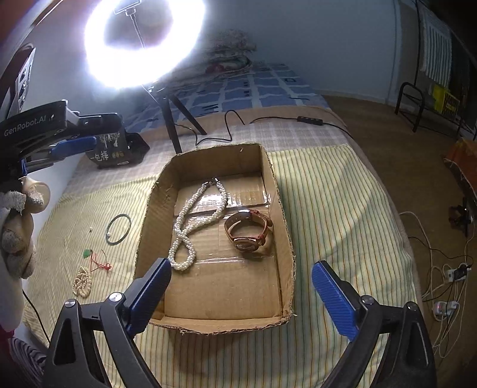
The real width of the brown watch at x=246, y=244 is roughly 58 mm.
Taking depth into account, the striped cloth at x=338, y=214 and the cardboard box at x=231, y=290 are 192 mm apart.
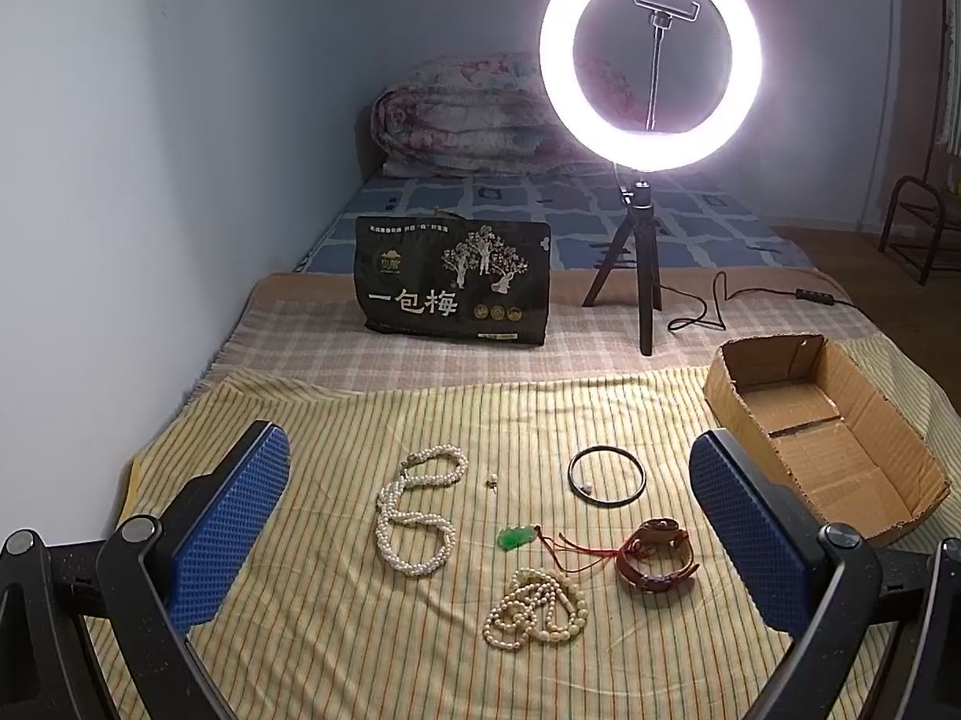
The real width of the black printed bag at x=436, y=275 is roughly 145 mm.
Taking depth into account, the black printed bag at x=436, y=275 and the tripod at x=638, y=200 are 257 mm apart.
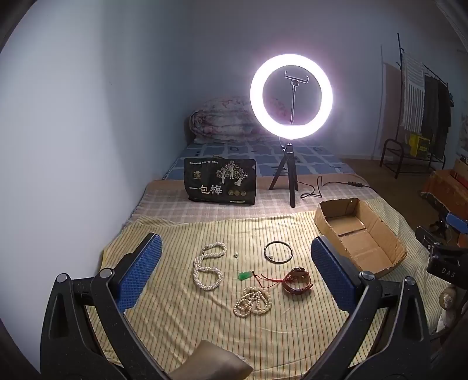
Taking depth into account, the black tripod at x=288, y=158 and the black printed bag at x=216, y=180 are 242 mm apart.
